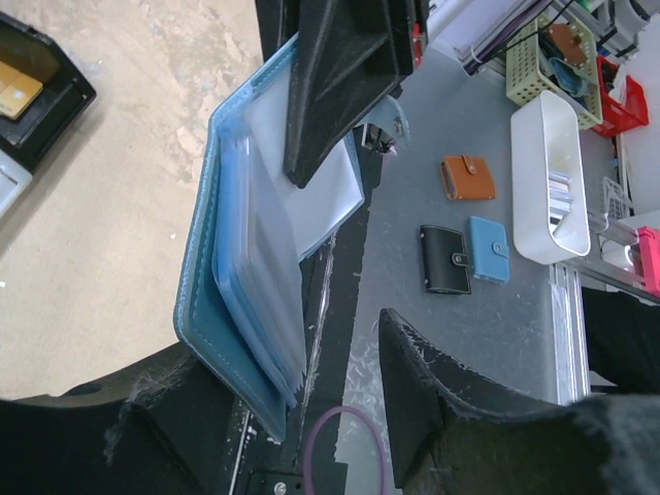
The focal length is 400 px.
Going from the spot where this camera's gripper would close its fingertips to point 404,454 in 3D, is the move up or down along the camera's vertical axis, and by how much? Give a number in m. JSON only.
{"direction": "down", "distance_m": 0.025}

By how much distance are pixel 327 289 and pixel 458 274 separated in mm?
217

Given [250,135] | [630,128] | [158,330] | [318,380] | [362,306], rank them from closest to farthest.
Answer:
1. [250,135]
2. [158,330]
3. [318,380]
4. [362,306]
5. [630,128]

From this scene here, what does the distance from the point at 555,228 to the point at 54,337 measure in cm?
78.6

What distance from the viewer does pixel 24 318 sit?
38.2 cm

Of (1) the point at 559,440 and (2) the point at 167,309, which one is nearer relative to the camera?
(1) the point at 559,440

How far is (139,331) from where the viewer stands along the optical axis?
0.42 metres

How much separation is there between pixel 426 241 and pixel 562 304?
32.8 centimetres

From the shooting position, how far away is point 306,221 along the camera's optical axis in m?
0.19

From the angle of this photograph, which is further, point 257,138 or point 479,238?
point 479,238

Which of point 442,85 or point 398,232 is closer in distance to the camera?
point 398,232

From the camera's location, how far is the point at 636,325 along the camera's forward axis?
0.95m

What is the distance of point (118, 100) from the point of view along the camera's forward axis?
487mm

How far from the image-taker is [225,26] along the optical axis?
59.3 cm

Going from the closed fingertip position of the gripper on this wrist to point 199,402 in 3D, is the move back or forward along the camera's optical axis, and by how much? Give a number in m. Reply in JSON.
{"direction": "back", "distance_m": 0.054}

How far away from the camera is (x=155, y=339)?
428mm

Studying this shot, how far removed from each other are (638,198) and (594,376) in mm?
2091

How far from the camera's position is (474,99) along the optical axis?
2.641ft

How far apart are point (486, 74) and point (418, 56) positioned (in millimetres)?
767

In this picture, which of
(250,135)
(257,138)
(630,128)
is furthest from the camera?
(630,128)

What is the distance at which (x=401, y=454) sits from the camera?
10.1 centimetres

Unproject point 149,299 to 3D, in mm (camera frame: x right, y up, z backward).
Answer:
(-204, -53, -437)

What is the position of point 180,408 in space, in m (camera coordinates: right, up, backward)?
(-0.032, -0.033, -0.082)

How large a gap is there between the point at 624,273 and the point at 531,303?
28.8 centimetres

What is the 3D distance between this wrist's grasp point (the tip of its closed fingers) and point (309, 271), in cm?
38.2

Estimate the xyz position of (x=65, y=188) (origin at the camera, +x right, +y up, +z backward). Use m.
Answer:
(-0.294, 0.068, -0.432)

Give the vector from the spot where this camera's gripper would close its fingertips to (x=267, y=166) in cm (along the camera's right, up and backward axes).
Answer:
(-1.9, 5.8, -1.2)
